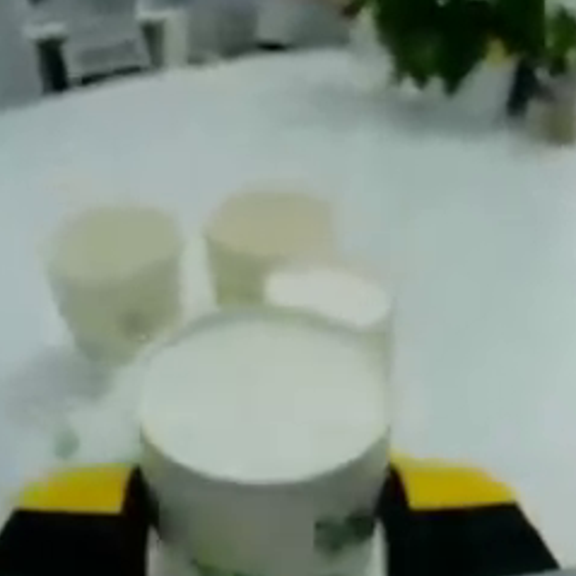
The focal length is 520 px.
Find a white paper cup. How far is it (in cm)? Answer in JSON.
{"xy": [114, 261], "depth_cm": 21.9}
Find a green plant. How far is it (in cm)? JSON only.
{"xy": [447, 8], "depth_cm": 58.4}
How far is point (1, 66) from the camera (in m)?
0.833
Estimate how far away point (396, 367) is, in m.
0.273
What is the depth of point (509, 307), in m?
0.317
